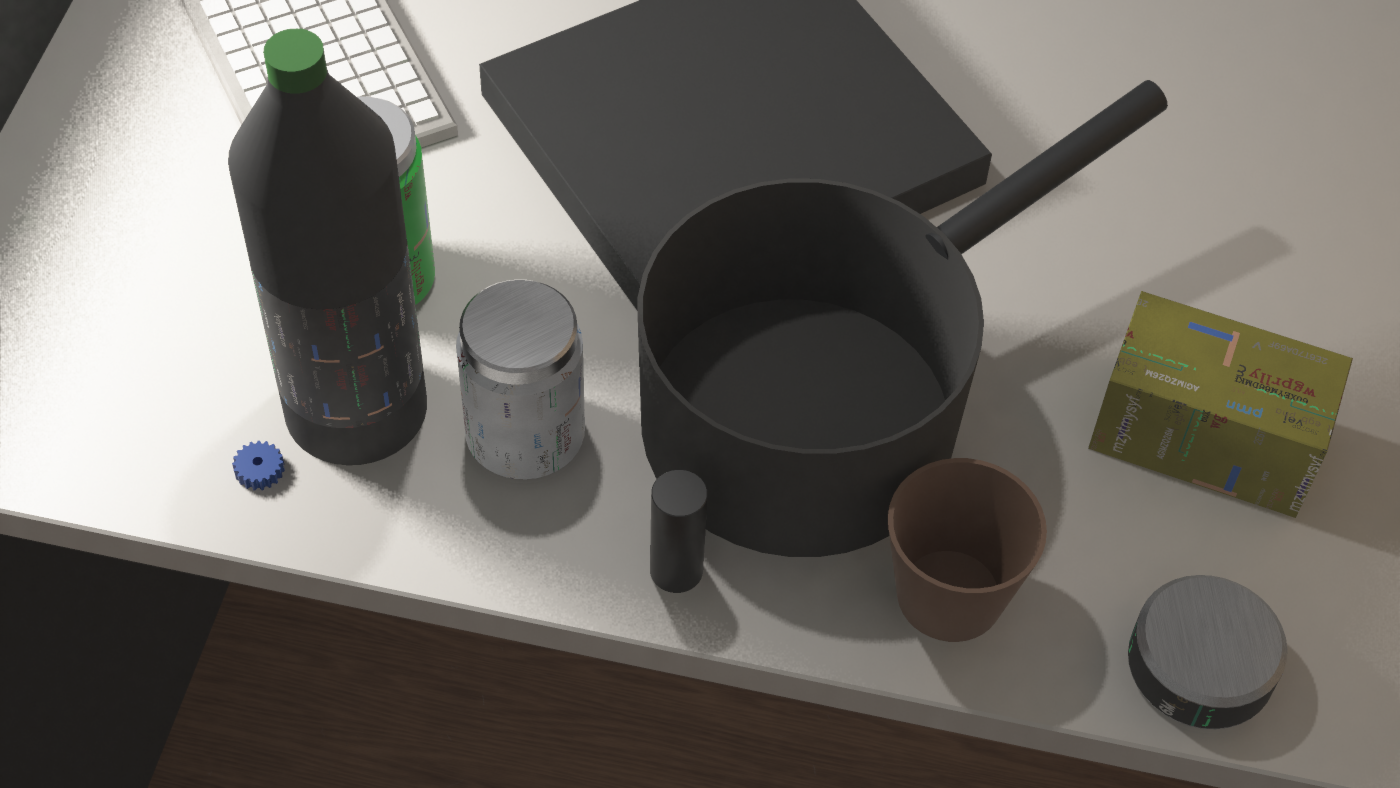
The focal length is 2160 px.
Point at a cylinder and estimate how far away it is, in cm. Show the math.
Position in the image: (678, 530)
Opposite edges: (651, 530), (704, 532)
Span in the image = sqrt((704 - 651)^2 + (532 - 530)^2) = 53 px
Real span ≈ 3.0 cm
Depth = focal length * real span / span in the image = 2160 * 3.0 / 53 = 122.3 cm
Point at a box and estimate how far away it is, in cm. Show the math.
Position in the image: (1221, 404)
Opposite edges: (1114, 368), (1329, 439)
Span in the image = sqrt((1329 - 1114)^2 + (439 - 368)^2) = 226 px
Real span ≈ 13.0 cm
Depth = focal length * real span / span in the image = 2160 * 13.0 / 226 = 124.2 cm
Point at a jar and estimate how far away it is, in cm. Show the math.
Position in the image: (521, 379)
Opposite edges: (460, 381), (583, 376)
Span in the image = sqrt((583 - 460)^2 + (381 - 376)^2) = 123 px
Real span ≈ 7.1 cm
Depth = focal length * real span / span in the image = 2160 * 7.1 / 123 = 124.7 cm
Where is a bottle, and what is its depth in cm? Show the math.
Position in the image: (329, 258)
Opposite edges: (250, 263), (405, 229)
Span in the image = sqrt((405 - 250)^2 + (263 - 229)^2) = 159 px
Real span ≈ 8.6 cm
Depth = focal length * real span / span in the image = 2160 * 8.6 / 159 = 116.8 cm
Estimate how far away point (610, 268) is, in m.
1.40
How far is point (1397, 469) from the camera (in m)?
1.33
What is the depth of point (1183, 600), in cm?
123.3
